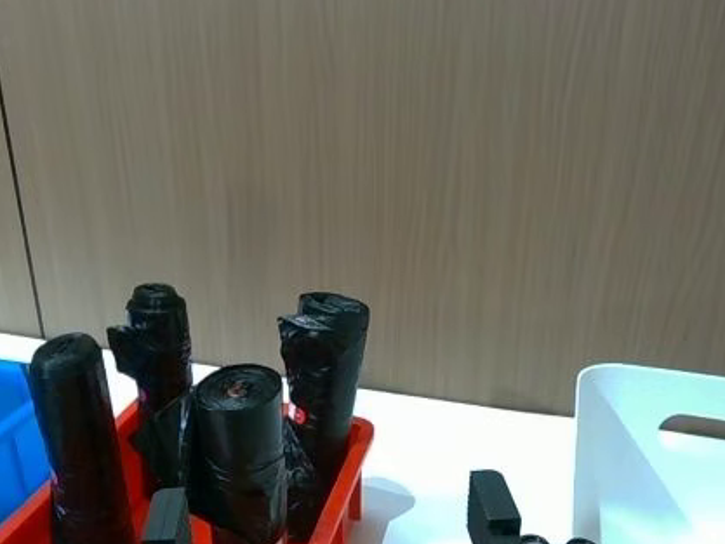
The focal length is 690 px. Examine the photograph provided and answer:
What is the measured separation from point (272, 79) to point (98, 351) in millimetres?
308

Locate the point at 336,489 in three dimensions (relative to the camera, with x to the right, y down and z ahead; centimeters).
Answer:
(-1.6, 13.1, 41.0)

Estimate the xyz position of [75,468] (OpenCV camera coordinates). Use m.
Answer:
(-0.159, 0.109, 0.367)

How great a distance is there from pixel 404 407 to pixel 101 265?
1.116 feet

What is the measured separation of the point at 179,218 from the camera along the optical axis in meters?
0.652

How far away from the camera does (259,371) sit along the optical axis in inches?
13.60

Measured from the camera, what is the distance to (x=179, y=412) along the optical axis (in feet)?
1.095

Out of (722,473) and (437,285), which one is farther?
(437,285)

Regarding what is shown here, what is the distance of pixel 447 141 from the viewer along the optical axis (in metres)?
0.568

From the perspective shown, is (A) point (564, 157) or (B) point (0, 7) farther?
(B) point (0, 7)

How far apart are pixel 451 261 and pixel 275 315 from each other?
0.588 ft

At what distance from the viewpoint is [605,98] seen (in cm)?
52.9

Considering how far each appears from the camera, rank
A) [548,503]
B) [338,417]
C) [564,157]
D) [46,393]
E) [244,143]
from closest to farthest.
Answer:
[46,393]
[338,417]
[548,503]
[564,157]
[244,143]

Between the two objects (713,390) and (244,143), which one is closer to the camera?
(713,390)

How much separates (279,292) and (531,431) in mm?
260

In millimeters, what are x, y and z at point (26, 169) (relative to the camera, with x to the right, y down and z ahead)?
(-342, -105, 675)

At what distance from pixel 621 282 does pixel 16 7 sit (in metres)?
0.593

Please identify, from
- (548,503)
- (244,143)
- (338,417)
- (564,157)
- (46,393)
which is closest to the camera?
(46,393)

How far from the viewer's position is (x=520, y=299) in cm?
59.8

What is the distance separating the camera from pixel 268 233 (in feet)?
2.083

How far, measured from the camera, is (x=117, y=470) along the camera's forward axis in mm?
388

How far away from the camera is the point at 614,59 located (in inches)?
20.44

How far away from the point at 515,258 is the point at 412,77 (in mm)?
172
